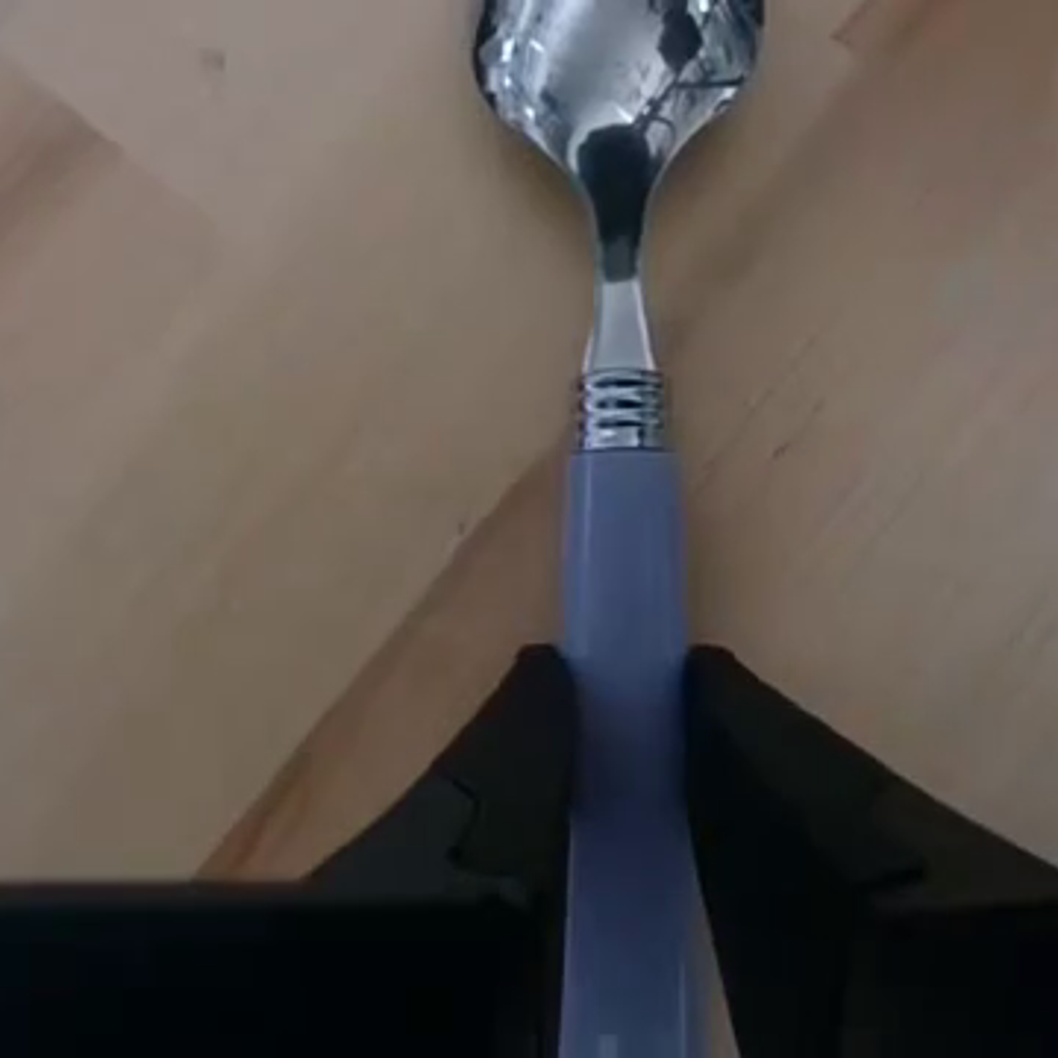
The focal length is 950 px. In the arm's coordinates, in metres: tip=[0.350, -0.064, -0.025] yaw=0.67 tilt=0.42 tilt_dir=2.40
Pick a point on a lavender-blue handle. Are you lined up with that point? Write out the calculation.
Lavender-blue handle: at (627, 1012)
Going straight down, the gripper lands at: (640, 703)
Offset right in the picture ≈ -0.002 m
Offset up in the picture ≈ -0.028 m
Picture right, in the arm's axes = (cos(yaw), sin(yaw)) = (cos(0.67), sin(0.67)) = (0.784, 0.621)
Picture up, in the arm's axes = (-sin(yaw), cos(yaw)) = (-0.621, 0.784)
Move = offset right * picture right + offset up * picture up = -0.002 * (0.784, 0.621) + (-0.028) * (-0.621, 0.784) = (0.016, -0.023) m
Target = tip + move = (0.350, -0.064) + (0.016, -0.023) = (0.366, -0.087) m
Length of the move = sqrt(0.016^2 + (-0.023)^2) = 0.028 m
Lined up (within 0.02 m)? 0.028 >= 0.02, so no
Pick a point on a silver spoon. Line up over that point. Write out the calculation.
Silver spoon: at (609, 74)
Going straight down, the gripper lands at: (640, 703)
Offset right in the picture ≈ -0.002 m
Offset up in the picture ≈ 0.063 m
Picture right, in the arm's axes = (cos(yaw), sin(yaw)) = (cos(0.67), sin(0.67)) = (0.784, 0.621)
Picture up, in the arm's axes = (-sin(yaw), cos(yaw)) = (-0.621, 0.784)
Move = offset right * picture right + offset up * picture up = -0.002 * (0.784, 0.621) + 0.063 * (-0.621, 0.784) = (-0.041, 0.048) m
Target = tip + move = (0.350, -0.064) + (-0.041, 0.048) = (0.309, -0.016) m
Length of the move = sqrt((-0.041)^2 + 0.048^2) = 0.063 m
Lined up before the move (within 0.02 m)? 0.063 >= 0.02, so no
